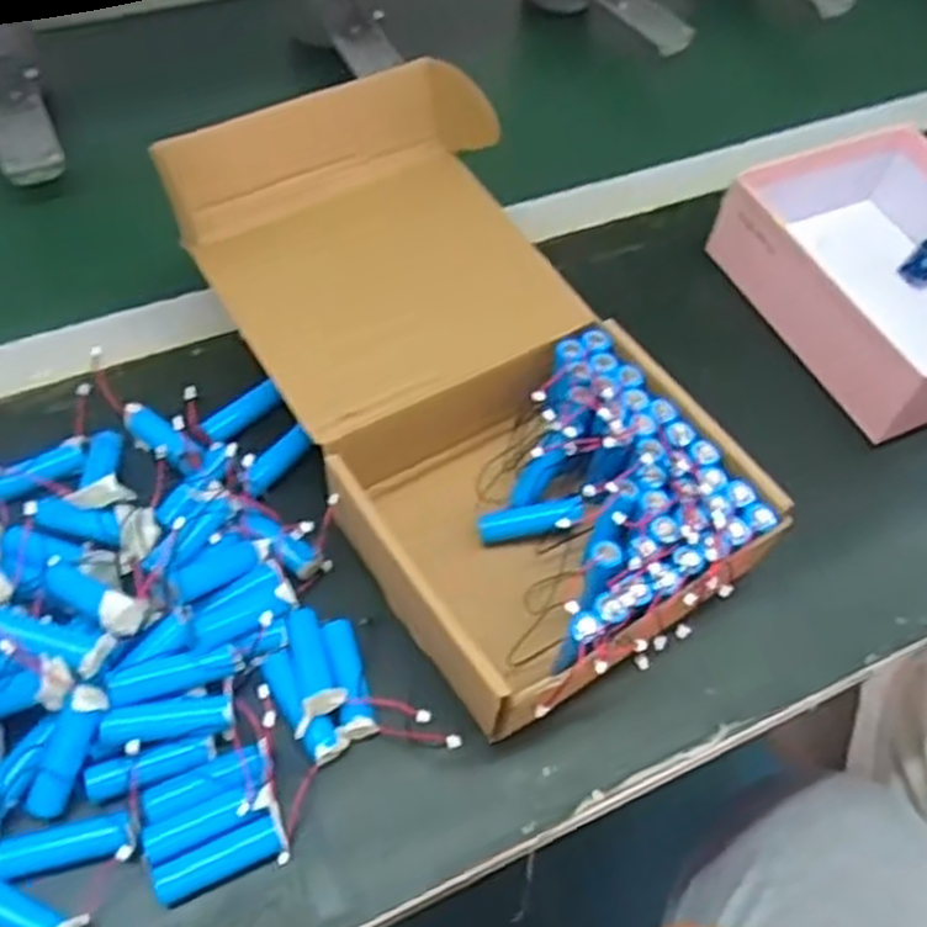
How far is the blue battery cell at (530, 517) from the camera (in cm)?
45.2
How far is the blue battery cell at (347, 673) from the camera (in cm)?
41.3
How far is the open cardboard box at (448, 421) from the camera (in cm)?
46.5
